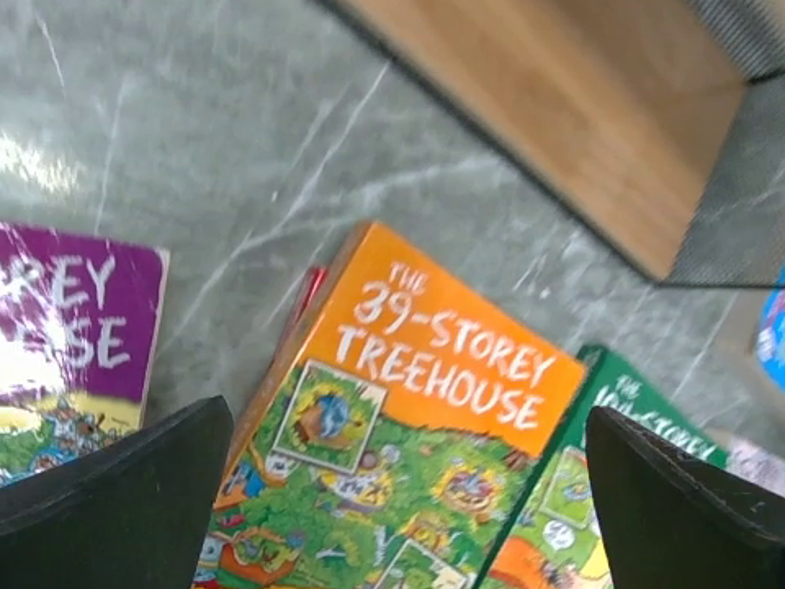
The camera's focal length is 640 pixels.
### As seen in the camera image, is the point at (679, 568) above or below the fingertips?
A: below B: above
A

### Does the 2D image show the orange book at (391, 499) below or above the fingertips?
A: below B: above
A

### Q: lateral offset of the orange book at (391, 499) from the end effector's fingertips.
Left by 1.1 centimeters.

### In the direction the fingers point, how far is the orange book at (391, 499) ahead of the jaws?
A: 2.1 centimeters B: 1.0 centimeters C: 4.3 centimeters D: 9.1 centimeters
C

